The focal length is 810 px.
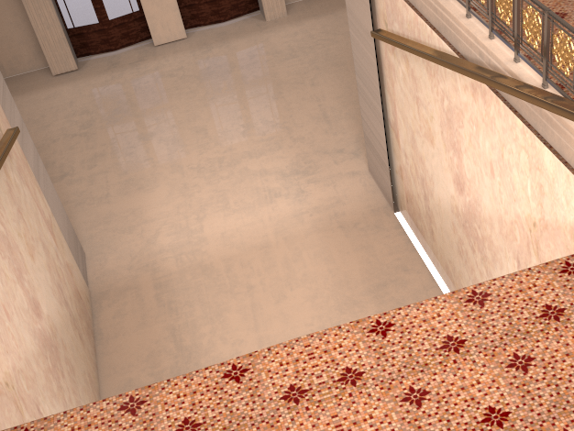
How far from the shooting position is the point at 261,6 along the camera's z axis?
1584 centimetres

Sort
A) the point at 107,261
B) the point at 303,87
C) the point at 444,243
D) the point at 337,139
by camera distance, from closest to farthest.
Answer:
the point at 444,243, the point at 107,261, the point at 337,139, the point at 303,87

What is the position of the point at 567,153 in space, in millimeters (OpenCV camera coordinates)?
(1817, -402, 5263)

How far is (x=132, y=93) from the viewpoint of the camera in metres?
14.4

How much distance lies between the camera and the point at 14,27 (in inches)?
608

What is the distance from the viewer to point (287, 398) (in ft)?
13.3

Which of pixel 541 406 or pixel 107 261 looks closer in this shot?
pixel 541 406

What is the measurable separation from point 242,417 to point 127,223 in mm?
7479

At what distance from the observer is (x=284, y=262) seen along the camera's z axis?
9858mm

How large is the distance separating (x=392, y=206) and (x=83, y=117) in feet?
20.1

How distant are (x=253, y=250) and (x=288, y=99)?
380cm

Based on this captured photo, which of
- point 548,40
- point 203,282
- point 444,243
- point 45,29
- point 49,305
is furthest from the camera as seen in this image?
point 45,29

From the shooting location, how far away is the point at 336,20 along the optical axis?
602 inches

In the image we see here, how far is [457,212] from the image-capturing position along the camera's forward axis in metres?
7.87

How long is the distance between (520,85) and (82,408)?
3.32 metres

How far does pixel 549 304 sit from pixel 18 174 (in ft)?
19.2

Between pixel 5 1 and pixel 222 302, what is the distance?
8440 millimetres

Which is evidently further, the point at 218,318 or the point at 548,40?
the point at 218,318

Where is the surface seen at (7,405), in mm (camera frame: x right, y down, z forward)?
(-1902, 1294, 5504)

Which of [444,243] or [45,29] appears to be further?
[45,29]

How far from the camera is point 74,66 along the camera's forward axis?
15452 mm

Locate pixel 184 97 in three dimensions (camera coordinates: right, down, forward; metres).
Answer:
(-1.66, -1.89, 13.91)

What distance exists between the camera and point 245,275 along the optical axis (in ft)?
32.1
